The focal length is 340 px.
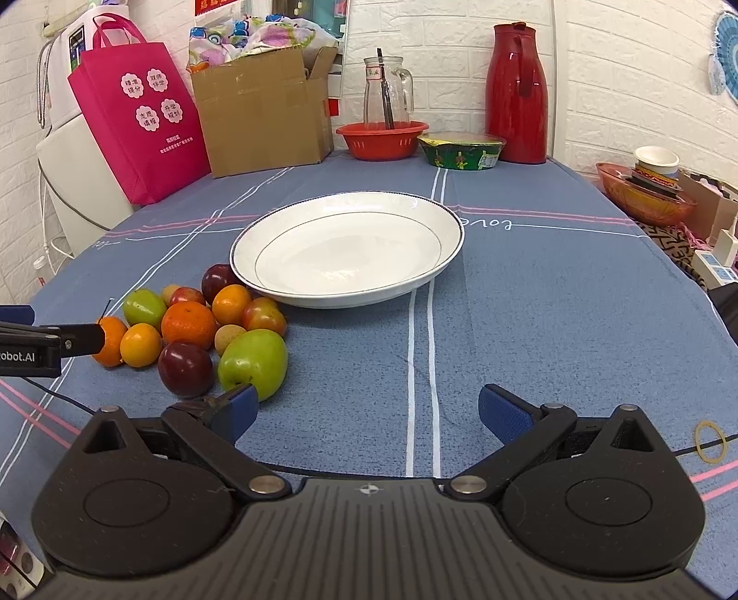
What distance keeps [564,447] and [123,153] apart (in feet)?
2.466

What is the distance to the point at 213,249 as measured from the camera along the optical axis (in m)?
0.351

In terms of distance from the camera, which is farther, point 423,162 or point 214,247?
point 423,162

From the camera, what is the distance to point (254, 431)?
0.549ft

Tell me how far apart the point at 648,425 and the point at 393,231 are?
280 millimetres

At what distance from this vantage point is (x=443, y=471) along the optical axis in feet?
0.468

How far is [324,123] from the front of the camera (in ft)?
2.105

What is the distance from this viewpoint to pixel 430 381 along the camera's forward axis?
187 mm

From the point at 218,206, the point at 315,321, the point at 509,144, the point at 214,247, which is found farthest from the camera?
the point at 509,144

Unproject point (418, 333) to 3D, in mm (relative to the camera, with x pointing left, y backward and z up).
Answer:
(-30, -220, -20)

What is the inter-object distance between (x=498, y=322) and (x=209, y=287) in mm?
212

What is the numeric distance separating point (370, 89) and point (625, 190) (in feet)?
1.714

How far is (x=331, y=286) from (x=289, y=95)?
1.576ft

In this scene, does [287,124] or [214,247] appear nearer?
[214,247]

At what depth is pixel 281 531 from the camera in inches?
1.73

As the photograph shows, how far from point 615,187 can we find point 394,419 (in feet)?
2.109

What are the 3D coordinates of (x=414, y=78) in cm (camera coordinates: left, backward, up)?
(-9.2, -61.5, 47.3)

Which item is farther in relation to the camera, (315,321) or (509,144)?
(509,144)

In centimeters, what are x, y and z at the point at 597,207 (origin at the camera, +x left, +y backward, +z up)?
(-30.5, -38.0, 12.7)

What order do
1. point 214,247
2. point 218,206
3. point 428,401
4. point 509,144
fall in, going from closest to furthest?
point 428,401
point 214,247
point 218,206
point 509,144

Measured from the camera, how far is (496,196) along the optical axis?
0.415 m

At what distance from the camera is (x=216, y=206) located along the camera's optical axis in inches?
18.85

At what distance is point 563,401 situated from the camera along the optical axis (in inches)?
6.43
